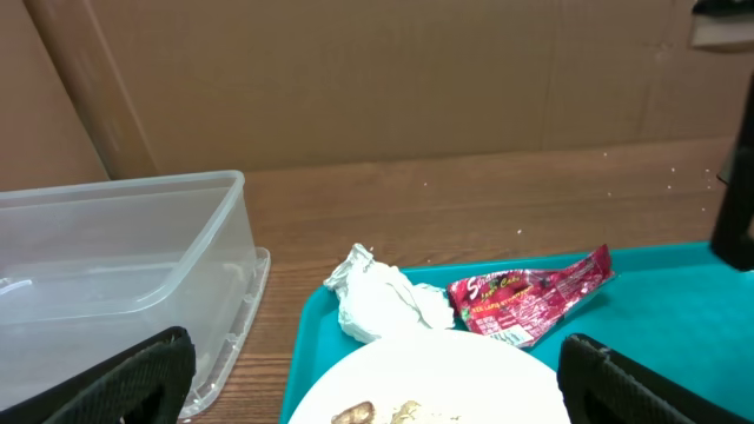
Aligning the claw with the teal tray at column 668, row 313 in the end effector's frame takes 9.0 in right and 5.1 in down.
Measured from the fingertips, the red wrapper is 9.3 in away.
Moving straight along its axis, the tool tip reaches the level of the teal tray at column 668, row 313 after 6.4 in.
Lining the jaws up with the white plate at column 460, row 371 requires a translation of 2.2 in right and 5.3 in down.
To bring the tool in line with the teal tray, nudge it right.
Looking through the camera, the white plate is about 10.0 in away.
